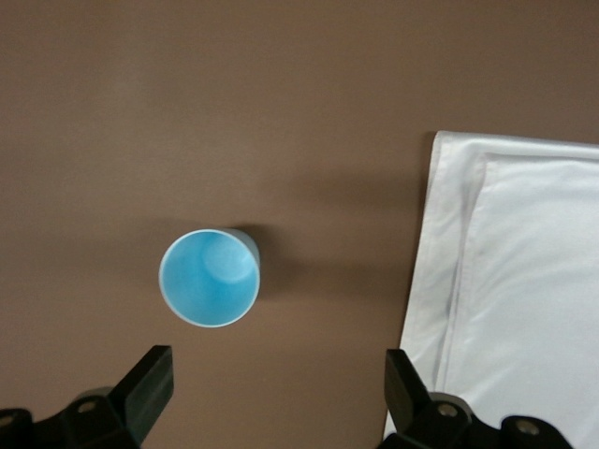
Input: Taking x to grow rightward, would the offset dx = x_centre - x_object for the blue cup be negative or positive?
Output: Positive.
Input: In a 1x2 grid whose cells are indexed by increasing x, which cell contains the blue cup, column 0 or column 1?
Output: Column 0.
